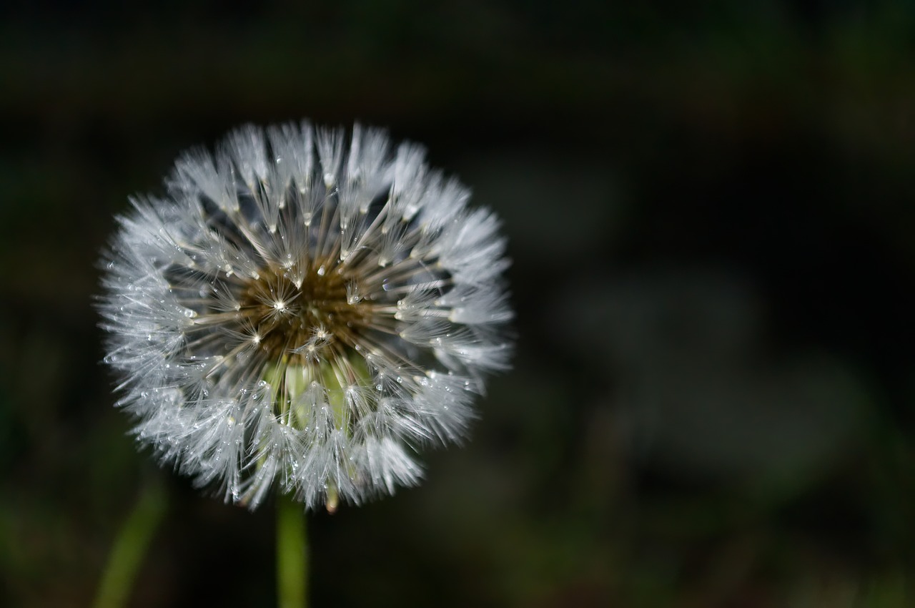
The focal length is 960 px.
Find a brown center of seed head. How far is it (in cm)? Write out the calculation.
Pixel: (302, 309)
Edges: (241, 315), (369, 303)
Span in the image = √((369 − 241)² + (315 − 303)²) = 129 px
Actual span ≈ 1.4 cm
Depth = focal length × actual span / span in the image = 960 × 1.4 / 129 = 10.4 cm
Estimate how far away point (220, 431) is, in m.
0.099
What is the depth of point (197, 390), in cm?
10.1
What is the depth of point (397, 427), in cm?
10.2
